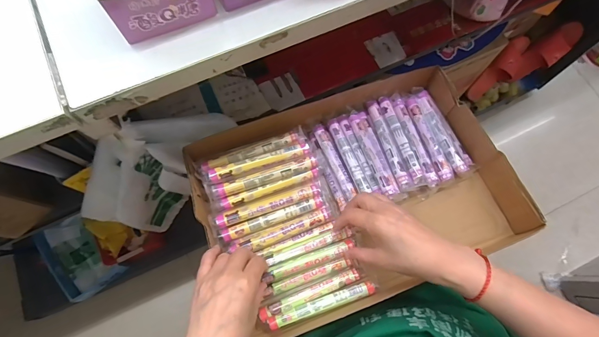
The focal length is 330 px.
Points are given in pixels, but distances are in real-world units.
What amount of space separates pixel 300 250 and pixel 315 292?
0.06m

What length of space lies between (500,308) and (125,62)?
41.3 centimetres

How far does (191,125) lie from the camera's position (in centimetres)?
54.5

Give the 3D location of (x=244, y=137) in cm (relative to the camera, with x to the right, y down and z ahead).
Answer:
(-8.3, -4.8, 49.9)

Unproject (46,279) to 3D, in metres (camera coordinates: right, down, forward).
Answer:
(-0.738, 0.325, 0.960)

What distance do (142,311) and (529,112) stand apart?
169.0 cm

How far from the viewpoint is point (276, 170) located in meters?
0.45

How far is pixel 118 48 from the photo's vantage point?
0.29 m

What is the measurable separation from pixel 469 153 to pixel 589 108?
131.6 cm

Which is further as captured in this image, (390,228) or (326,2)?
(390,228)

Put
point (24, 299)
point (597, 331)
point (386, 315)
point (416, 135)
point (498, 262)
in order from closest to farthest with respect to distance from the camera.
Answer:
point (597, 331)
point (386, 315)
point (416, 135)
point (24, 299)
point (498, 262)

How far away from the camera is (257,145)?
0.47 m

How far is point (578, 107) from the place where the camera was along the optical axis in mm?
1361

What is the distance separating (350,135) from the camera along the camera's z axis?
0.50m

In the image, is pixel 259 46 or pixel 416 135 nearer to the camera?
pixel 259 46

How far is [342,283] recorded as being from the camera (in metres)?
0.43

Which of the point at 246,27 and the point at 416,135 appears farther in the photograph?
the point at 416,135

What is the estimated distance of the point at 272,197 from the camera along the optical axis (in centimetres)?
46.7

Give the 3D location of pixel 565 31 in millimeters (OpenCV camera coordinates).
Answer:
(852, -437, 1034)

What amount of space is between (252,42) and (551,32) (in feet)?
3.90

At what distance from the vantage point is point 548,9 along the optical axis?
0.94 m

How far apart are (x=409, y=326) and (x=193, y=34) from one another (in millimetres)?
367

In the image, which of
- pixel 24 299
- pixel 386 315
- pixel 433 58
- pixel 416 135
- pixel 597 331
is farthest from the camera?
pixel 24 299
